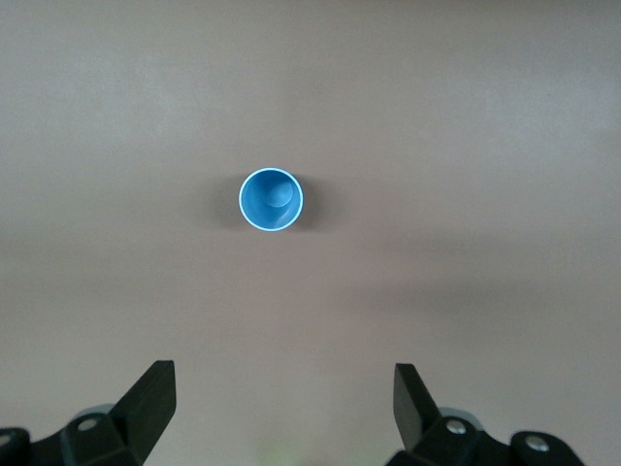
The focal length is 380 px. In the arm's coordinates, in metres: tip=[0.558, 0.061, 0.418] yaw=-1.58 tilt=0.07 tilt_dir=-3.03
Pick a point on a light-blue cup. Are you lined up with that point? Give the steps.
Light-blue cup: pixel (270, 193)
Going straight down, the gripper lands at: (300, 223)
Error right in the picture ≈ -0.043 m
Error up in the picture ≈ 0.046 m
Picture right, in the arm's axes = (cos(yaw), sin(yaw)) = (cos(-1.58), sin(-1.58)) = (-0.009, -1.000)
Picture up, in the arm's axes = (-sin(yaw), cos(yaw)) = (1.000, -0.009)
Move = error right × picture right + error up × picture up = -0.043 × (-0.009, -1.000) + 0.046 × (1.000, -0.009) = (0.046, 0.043) m
New position = tip + move = (0.558, 0.061) + (0.046, 0.043) = (0.604, 0.104) m
Length of the move = √(0.046² + 0.043²) = 0.063 m
Lined up (within 0.02 m)? 0.063 ≥ 0.02, so no
